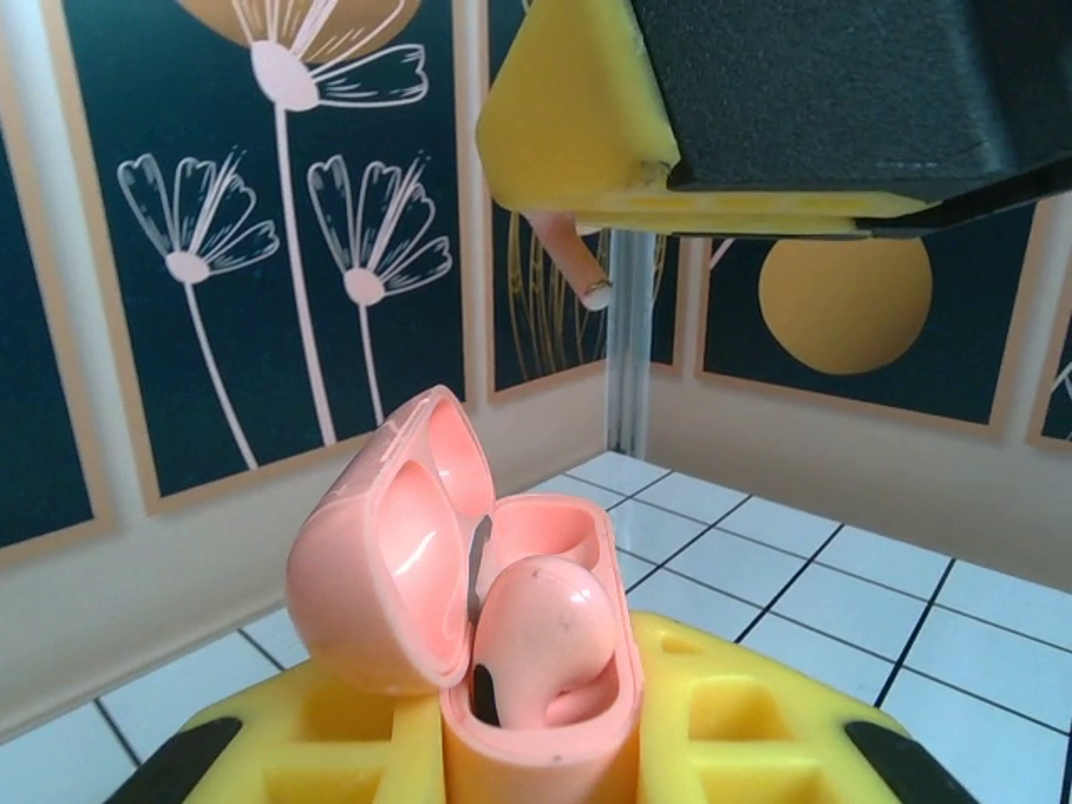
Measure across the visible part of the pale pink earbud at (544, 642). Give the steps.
Actual size: about 1.5 cm
Endpoints: (474, 642), (615, 642)
Size in the image = 615 - 474 = 141 px
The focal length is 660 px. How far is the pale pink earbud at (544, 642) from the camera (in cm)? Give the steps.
Depth = focal length * actual size / size in the image = 660 * 1.5 / 141 = 7.0 cm
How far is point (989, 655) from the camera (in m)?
0.484
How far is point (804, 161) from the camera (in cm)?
7.6
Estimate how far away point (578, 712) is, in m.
0.066
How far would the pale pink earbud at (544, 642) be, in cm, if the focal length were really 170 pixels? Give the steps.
Depth = focal length * actual size / size in the image = 170 * 1.5 / 141 = 1.8 cm
